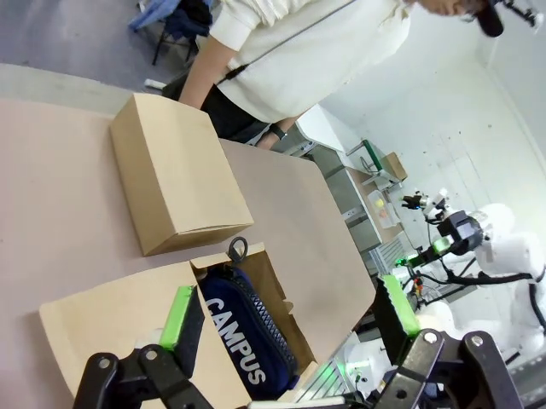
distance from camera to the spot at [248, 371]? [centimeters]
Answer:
41.7 centimeters
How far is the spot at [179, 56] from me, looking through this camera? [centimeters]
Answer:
233.4 centimeters
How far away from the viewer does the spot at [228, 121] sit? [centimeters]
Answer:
85.1 centimeters
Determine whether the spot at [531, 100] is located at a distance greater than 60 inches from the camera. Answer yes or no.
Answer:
Yes
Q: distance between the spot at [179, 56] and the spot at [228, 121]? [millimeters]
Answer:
1933 millimeters
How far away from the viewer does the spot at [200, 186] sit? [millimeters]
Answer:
467 millimeters
